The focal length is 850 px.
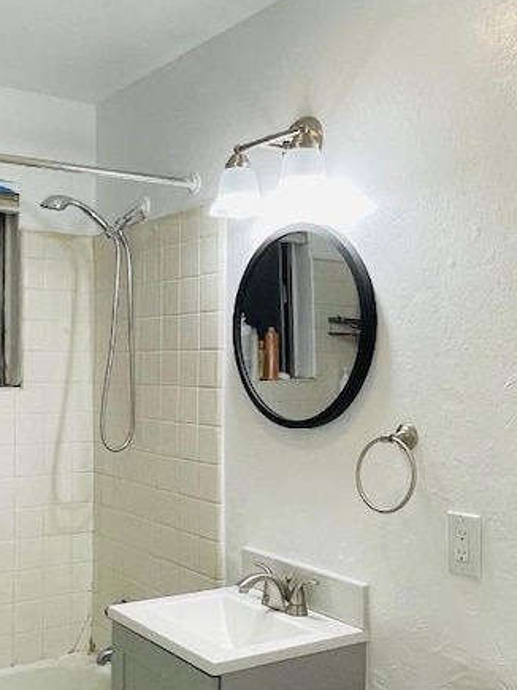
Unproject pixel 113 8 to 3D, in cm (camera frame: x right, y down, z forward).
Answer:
(-41, -94, 240)

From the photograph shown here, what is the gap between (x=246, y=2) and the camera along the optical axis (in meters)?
2.37

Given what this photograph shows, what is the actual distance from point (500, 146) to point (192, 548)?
150cm

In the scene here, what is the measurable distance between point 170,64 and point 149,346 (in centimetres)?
92

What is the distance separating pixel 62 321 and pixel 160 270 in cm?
56

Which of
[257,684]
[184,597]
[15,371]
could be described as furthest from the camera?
[15,371]

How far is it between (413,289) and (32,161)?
1248 mm

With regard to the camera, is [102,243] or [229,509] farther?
[102,243]

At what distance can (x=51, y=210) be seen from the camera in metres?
3.15

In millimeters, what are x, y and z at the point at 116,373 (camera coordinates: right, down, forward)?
(-514, 105, 3050)

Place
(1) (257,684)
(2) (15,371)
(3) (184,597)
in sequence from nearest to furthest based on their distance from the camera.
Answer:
(1) (257,684)
(3) (184,597)
(2) (15,371)

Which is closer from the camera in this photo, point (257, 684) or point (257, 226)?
point (257, 684)

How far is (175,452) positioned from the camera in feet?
8.90

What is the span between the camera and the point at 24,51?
2.70 m

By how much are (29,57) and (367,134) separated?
1289mm

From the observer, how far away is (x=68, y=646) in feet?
10.3

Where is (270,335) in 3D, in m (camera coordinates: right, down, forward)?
(0.03, -0.02, 2.31)

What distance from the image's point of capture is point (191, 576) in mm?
2616

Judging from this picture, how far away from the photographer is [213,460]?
253 centimetres

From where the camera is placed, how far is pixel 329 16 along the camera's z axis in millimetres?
2180

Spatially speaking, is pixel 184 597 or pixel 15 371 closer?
pixel 184 597

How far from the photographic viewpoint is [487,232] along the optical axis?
1781 mm

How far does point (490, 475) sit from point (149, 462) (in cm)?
139
